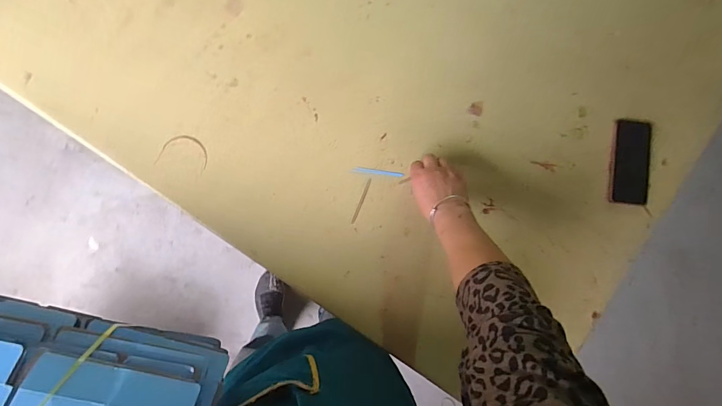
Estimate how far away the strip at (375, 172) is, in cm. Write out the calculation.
Opposite edges: (352, 169), (404, 175)
Real size ≈ 9.5 cm
Size in the image = √((404 - 352)² + (175 - 169)²) = 52 px
Focal length ≈ 370 px
Distance from the camera = focal length × real size / size in the image = 370 × 9.5 / 52 = 67.6 cm
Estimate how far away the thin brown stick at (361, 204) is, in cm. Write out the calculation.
Opposite edges: (370, 178), (352, 224)
Real size ≈ 9.1 cm
Size in the image = √((370 - 352)² + (224 - 178)²) = 49 px
Distance from the camera = focal length × real size / size in the image = 370 × 9.1 / 49 = 68.7 cm
